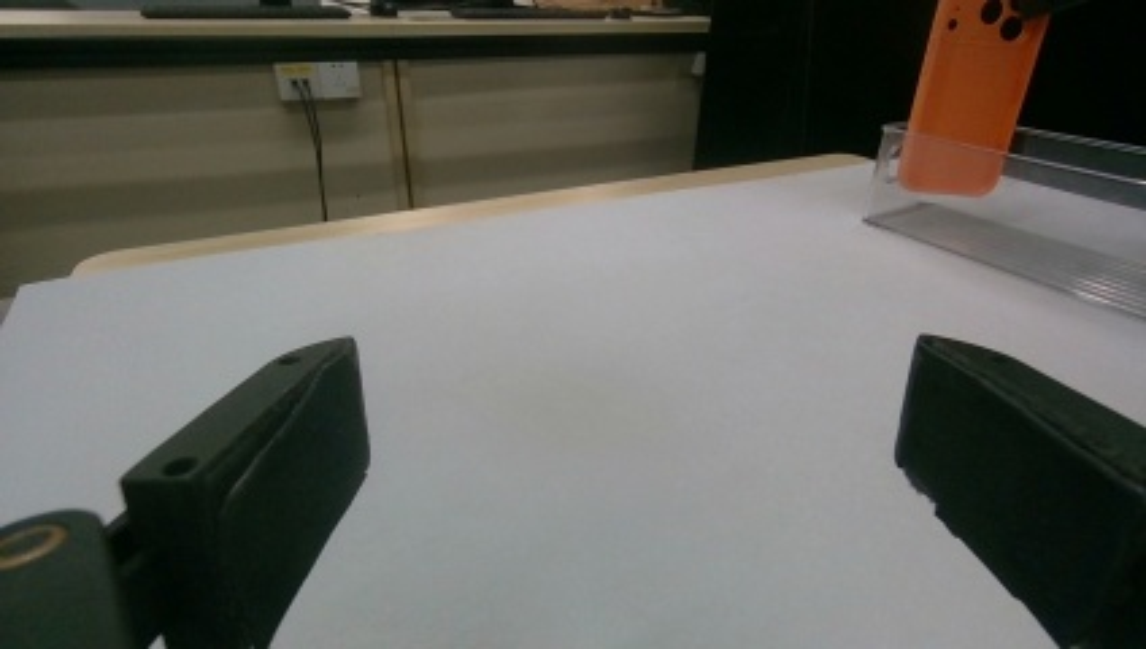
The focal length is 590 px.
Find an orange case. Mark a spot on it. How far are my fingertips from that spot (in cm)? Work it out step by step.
Where the fingertips would meet: pixel (627, 358), depth ≈ 11.2 cm
Orange case: pixel (985, 44), depth ≈ 41.7 cm
Ahead = object depth - fingertip depth = 41.7 - 11.2 = 30.5 cm
Right of the fingertips ≈ 28.7 cm
Down from the fingertips ≈ -20.7 cm
Distance = sqrt(ahead^2 + right^2 + down^2) = sqrt(30.5^2 + 28.7^2 + (-20.7)^2) = 46.7 cm
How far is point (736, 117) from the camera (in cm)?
144.3
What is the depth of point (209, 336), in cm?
28.8
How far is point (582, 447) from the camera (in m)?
0.227
